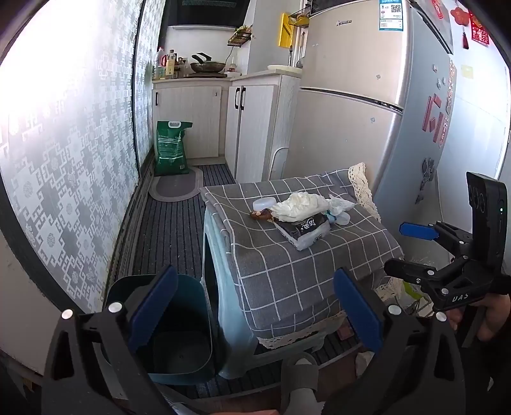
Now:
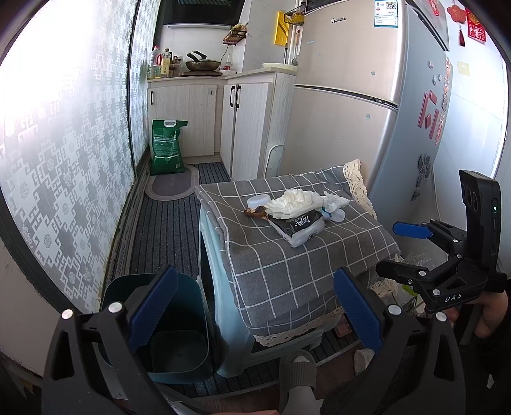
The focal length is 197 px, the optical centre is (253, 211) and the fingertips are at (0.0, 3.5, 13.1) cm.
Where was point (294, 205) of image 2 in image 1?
[300, 208]
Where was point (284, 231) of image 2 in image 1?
[290, 234]
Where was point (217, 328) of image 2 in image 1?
[220, 330]
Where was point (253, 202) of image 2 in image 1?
[259, 205]
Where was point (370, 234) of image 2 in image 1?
[375, 237]
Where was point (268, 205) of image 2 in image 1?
[274, 207]
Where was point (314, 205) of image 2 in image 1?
[320, 208]
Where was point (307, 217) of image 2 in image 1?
[313, 221]
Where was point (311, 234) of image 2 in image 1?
[316, 237]
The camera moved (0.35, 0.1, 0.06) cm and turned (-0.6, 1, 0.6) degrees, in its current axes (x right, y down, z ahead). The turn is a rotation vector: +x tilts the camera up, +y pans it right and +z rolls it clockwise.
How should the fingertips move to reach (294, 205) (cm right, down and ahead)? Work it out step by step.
In image 1: (300, 208)
Lens distortion: small
Without the rotation = (300, 208) rotated by (0.6, -1, -0.6) degrees = (296, 205)
Shift in x = 296 - 294 = 2 px, too small to triangulate
Depth by eye ~ 26.1 cm
Right of the camera = (x - centre x) * depth / focal length = (294 - 253) * 26.1 / 197 = 5.4 cm
Down from the camera = (y - centre y) * depth / focal length = (205 - 211) * 26.1 / 197 = -0.8 cm
Offset = (right, down, depth) - fingertips = (5.4, -0.8, 26.1) - (0.0, 3.5, 13.1) = (5.4, -4.3, 13.0) cm
Would the fingertips close on that exact spot? no
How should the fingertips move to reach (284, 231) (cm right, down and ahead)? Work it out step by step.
In image 1: (290, 234)
Lens distortion: small
Without the rotation = (290, 234) rotated by (0.6, -1, -0.6) degrees = (287, 231)
Shift in x = 287 - 284 = 3 px, too small to triangulate
Depth by eye ~ 24.5 cm
Right of the camera = (x - centre x) * depth / focal length = (284 - 253) * 24.5 / 197 = 3.9 cm
Down from the camera = (y - centre y) * depth / focal length = (231 - 211) * 24.5 / 197 = 2.5 cm
Offset = (right, down, depth) - fingertips = (3.9, 2.5, 24.5) - (0.0, 3.5, 13.1) = (3.9, -1.0, 11.4) cm
Would the fingertips close on that exact spot? no
